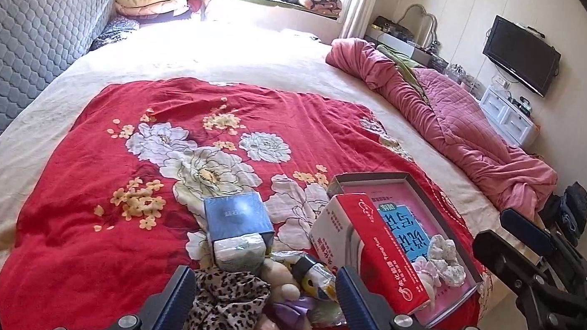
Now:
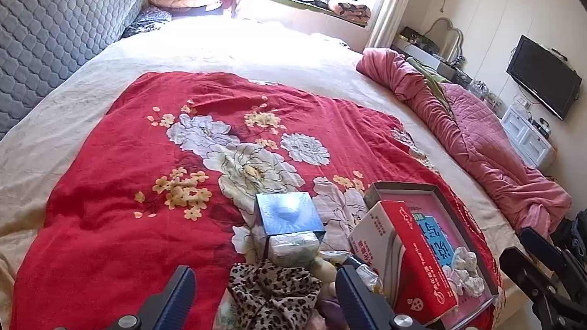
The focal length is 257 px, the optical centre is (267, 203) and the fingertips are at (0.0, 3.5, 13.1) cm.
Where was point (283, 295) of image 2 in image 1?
[228, 301]
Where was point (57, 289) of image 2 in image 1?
[26, 305]
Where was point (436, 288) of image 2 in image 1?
[402, 284]
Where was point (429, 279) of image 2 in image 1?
[393, 275]
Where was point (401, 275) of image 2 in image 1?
[361, 272]
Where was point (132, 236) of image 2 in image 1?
[91, 249]
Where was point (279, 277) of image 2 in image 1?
[224, 282]
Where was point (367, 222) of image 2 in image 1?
[324, 218]
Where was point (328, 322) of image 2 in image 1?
[283, 326]
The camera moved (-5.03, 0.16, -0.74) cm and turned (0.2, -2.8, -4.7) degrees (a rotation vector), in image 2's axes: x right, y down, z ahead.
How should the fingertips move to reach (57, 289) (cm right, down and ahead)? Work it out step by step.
Match in image 1: (26, 305)
Lens distortion: too large to triangulate
Depth by eye ≈ 20.8 cm
Right of the camera ≈ -24.1 cm
Down from the camera ≈ 9.9 cm
From the fingertips = (right, down, depth) - fingertips = (-24.1, 9.9, 20.8) - (0.0, 3.5, 13.1) = (-24.1, 6.4, 7.7) cm
Is that point where the fingertips would close? no
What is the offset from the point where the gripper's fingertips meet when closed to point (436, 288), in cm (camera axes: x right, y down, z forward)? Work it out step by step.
Match in image 1: (402, 284)
Lens distortion: too large to triangulate
Depth by eye ≈ 25.2 cm
Right of the camera ≈ 20.7 cm
Down from the camera ≈ 10.4 cm
From the fingertips = (right, down, depth) - fingertips = (20.7, 10.4, 25.2) - (0.0, 3.5, 13.1) = (20.7, 6.9, 12.1) cm
Is that point where the fingertips would close? no
